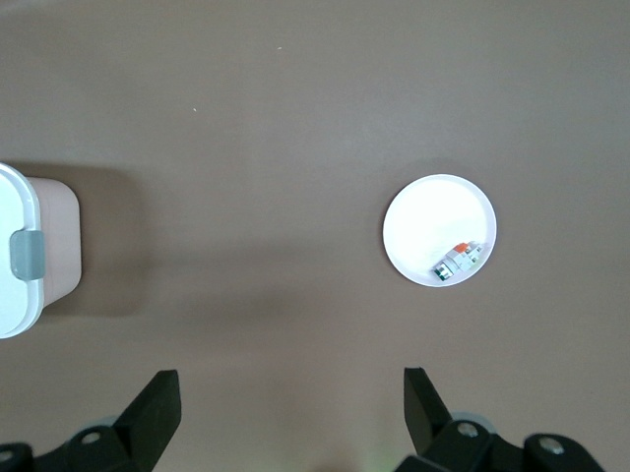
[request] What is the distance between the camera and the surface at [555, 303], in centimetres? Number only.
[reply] 65.0
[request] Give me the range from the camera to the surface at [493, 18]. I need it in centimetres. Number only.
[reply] 58.7
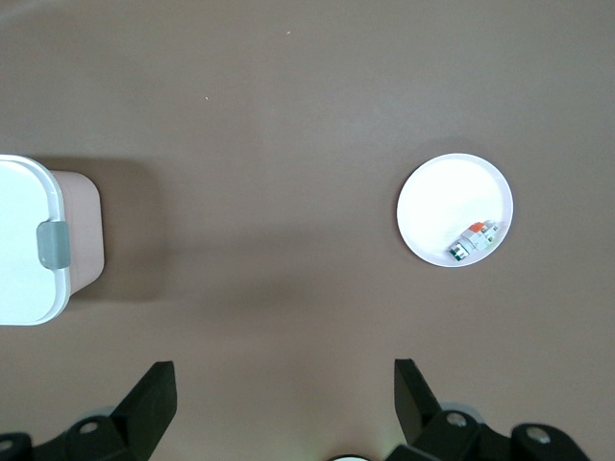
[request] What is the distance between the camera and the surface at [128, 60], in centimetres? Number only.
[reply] 60.5
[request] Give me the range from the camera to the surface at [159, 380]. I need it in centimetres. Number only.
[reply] 13.2
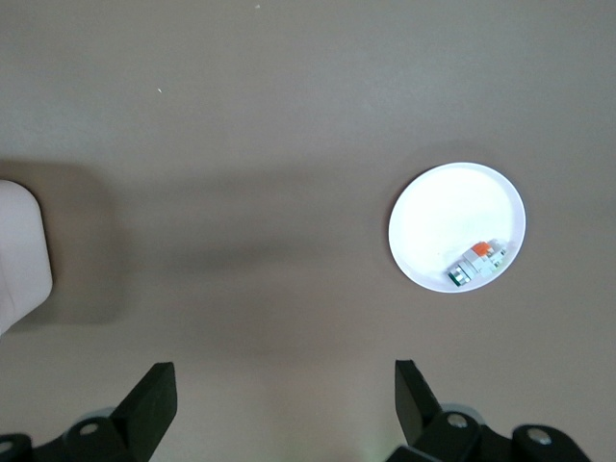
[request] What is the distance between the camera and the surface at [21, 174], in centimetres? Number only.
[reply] 53.6
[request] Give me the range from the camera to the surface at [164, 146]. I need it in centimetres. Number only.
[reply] 51.5
